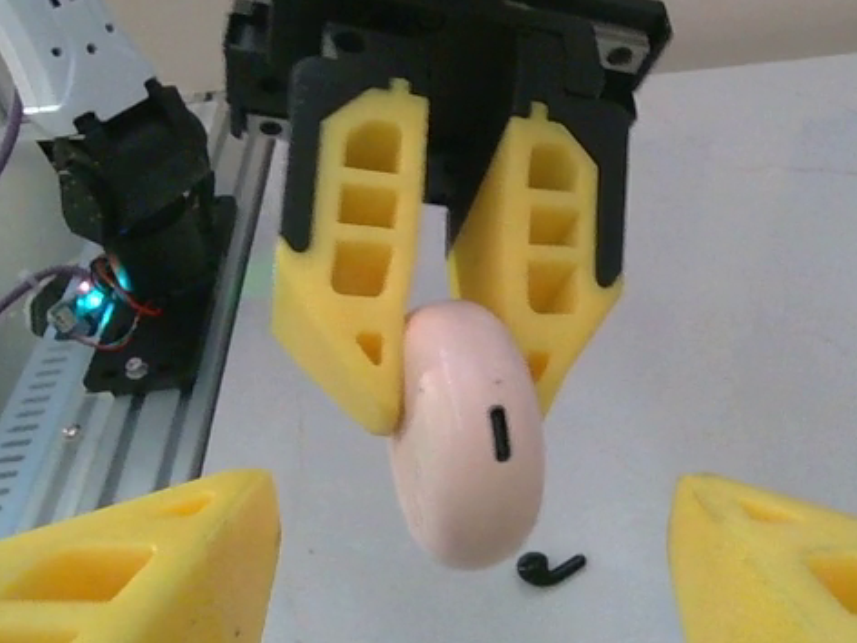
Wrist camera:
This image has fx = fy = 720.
> fingertips to the charging case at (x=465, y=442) under 3 centimetres? Reply YES or NO.
YES
